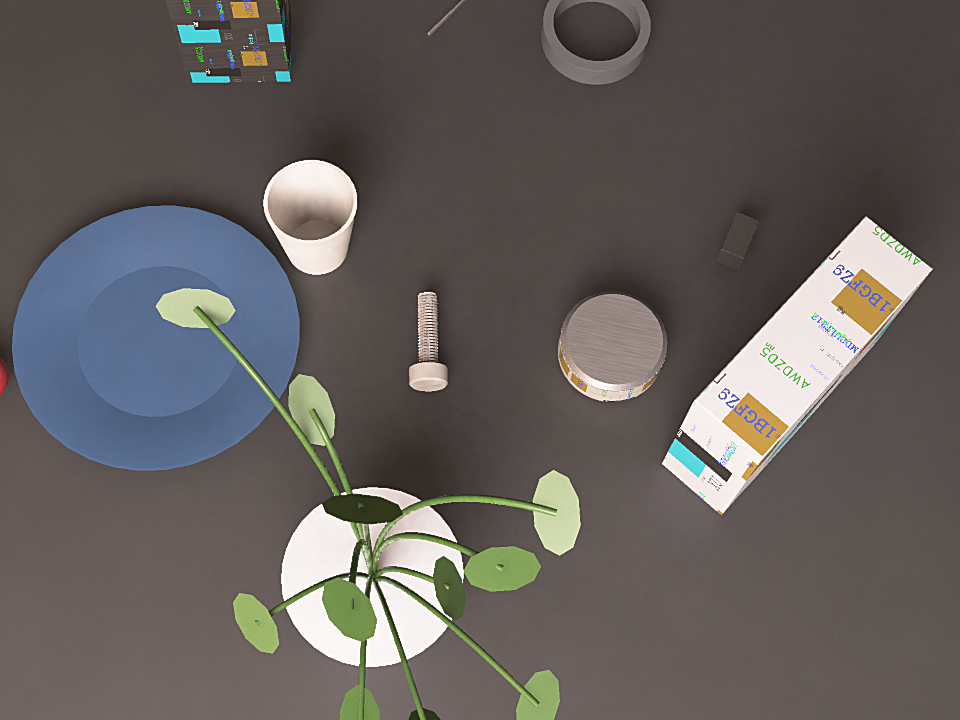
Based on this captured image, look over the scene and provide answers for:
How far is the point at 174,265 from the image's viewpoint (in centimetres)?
124.5

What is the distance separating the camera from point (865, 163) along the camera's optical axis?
1306 millimetres

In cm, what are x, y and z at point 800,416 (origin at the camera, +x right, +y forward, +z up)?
(22.4, 106.4, -4.0)

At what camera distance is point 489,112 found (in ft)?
4.298

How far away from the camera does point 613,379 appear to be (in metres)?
1.191

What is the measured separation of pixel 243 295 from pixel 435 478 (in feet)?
0.714

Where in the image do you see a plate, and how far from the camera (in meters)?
(143, 361), 1.215 meters

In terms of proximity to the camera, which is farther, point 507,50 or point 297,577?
point 507,50

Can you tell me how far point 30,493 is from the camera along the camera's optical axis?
46.37 inches

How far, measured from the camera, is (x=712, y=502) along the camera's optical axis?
1.184 metres

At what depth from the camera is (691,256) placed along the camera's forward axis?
4.163 ft

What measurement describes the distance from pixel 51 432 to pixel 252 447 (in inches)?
6.08

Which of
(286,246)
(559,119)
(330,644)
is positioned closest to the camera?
(330,644)

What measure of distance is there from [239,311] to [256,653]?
0.907 ft

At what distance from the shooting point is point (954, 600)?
1174mm

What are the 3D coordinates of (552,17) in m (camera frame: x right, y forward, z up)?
(0.063, 1.318, 0.297)

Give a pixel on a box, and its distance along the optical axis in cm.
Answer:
[793, 364], 107.2 cm

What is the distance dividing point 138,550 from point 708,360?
47.6 centimetres

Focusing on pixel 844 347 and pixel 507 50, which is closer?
pixel 844 347
